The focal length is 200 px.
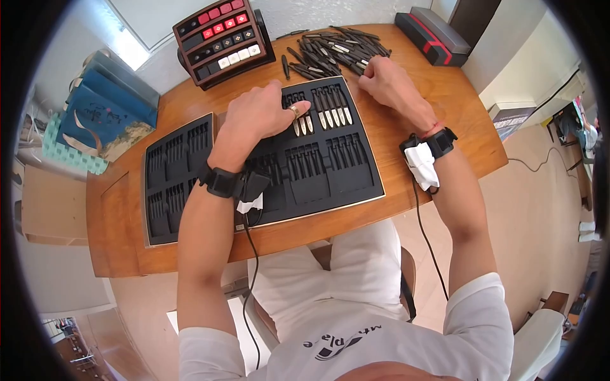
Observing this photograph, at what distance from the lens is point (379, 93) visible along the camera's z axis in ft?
0.908

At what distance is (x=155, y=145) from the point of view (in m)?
0.352

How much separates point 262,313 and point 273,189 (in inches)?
18.44

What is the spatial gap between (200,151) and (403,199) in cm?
39.2

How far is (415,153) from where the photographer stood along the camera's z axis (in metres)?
0.252

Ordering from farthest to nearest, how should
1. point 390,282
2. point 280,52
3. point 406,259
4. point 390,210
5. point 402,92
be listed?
point 406,259 → point 390,282 → point 280,52 → point 390,210 → point 402,92

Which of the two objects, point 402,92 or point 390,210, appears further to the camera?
point 390,210

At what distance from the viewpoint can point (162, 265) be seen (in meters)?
0.333

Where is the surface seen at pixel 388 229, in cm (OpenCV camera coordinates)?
(22.1, 11.3, 52.5)

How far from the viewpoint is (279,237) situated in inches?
12.22

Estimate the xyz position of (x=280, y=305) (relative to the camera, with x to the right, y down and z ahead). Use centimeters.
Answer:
(-8.3, 31.0, 45.4)

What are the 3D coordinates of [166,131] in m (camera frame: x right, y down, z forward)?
(-0.369, -0.148, 0.378)

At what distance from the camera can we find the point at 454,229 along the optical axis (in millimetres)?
259

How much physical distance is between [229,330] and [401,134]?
17.09 inches

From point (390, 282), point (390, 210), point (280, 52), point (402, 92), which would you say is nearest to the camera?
point (402, 92)

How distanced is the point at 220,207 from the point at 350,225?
198 millimetres

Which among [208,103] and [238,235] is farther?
[208,103]

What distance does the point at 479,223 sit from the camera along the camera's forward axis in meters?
0.229

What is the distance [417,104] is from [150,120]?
61.7cm

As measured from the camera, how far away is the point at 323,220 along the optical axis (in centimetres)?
30.9

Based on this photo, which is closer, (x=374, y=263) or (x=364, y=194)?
(x=364, y=194)

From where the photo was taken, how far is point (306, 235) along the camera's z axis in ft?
1.017

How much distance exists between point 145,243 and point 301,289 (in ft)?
1.369
